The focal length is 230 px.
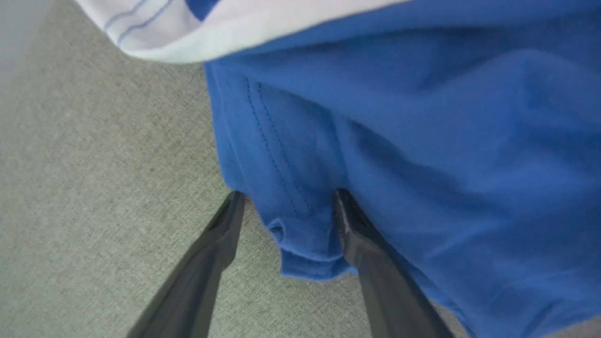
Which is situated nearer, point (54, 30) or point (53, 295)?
point (54, 30)

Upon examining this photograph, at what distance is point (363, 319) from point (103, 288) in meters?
0.141

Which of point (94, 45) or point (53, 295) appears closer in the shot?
point (94, 45)

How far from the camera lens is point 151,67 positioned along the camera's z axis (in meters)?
0.103

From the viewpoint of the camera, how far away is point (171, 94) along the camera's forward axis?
0.104m

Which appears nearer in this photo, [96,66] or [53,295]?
[96,66]

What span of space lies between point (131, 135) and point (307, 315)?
0.393 ft

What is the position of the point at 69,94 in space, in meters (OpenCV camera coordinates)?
(-0.120, -0.036, 0.115)

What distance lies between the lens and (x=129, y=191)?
4.47 inches

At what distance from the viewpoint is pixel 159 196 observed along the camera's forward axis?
0.363ft

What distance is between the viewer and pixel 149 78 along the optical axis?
0.105 m

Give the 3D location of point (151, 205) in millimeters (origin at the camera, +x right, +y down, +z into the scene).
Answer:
(-72, 21, 112)

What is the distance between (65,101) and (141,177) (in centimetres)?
6.0

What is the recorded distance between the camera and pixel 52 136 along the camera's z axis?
0.392ft

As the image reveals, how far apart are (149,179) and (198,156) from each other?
0.029 meters

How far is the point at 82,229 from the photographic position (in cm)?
12.2

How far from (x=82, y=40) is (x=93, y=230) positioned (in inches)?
3.88

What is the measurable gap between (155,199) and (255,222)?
0.052m

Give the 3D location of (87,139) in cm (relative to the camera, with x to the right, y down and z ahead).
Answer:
(-10.9, -1.2, 11.5)

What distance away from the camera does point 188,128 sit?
104 millimetres

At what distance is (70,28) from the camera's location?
0.360 feet
